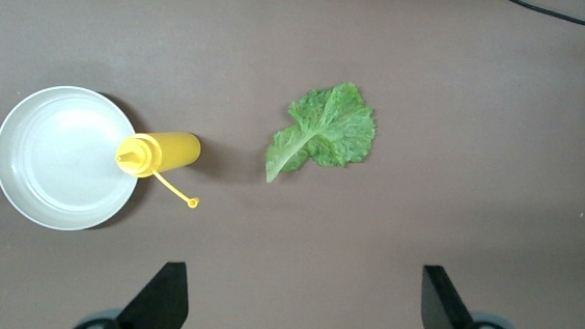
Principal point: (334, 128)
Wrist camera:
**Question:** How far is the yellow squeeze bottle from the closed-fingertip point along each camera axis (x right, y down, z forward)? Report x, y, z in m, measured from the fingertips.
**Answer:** (-0.187, -0.032, 0.257)

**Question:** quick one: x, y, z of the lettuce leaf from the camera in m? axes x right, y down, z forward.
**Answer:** (-0.002, 0.005, 0.553)

